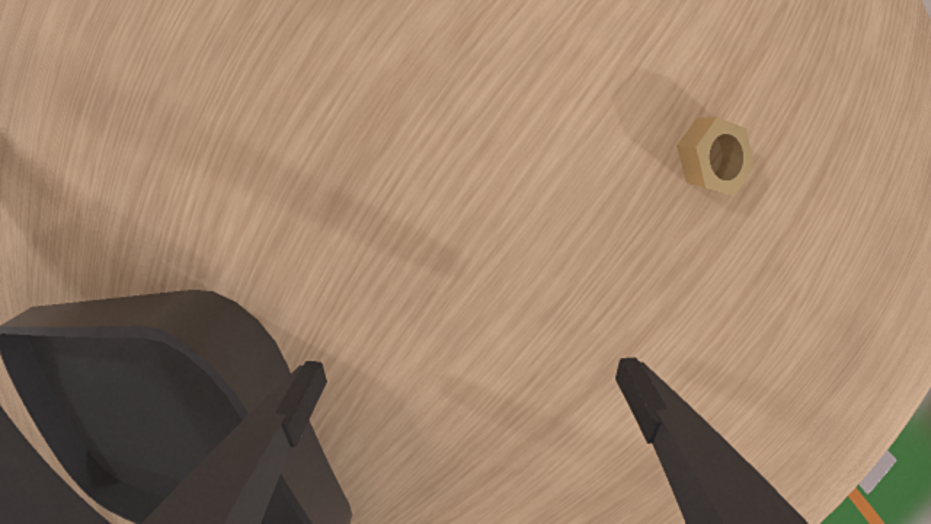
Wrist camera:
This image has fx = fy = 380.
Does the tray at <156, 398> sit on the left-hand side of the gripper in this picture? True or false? true
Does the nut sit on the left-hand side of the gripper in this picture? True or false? false
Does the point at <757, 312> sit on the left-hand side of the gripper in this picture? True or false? false
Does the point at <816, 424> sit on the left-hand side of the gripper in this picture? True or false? false
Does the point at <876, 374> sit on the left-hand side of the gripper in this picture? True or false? false
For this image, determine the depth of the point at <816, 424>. The point at <816, 424> sits about 17.3 cm away.
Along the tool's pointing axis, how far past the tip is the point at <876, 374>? Looks like 2.7 cm.
